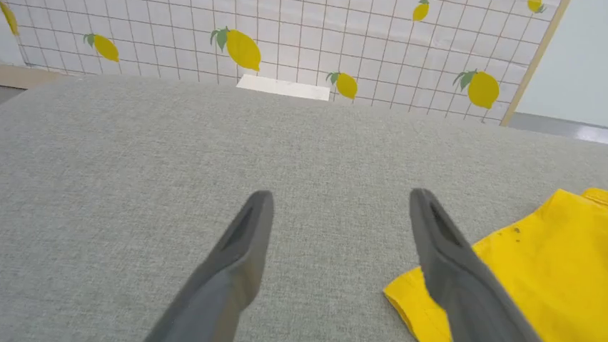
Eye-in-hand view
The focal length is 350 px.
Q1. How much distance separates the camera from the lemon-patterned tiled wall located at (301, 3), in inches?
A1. 29.3 inches

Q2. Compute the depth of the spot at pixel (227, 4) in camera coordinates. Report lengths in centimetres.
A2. 76.3 centimetres

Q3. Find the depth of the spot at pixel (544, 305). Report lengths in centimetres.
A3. 16.9 centimetres

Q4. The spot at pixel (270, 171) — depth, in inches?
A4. 9.9 inches

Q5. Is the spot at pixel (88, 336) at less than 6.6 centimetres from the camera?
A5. No

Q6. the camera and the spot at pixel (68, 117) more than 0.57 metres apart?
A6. No

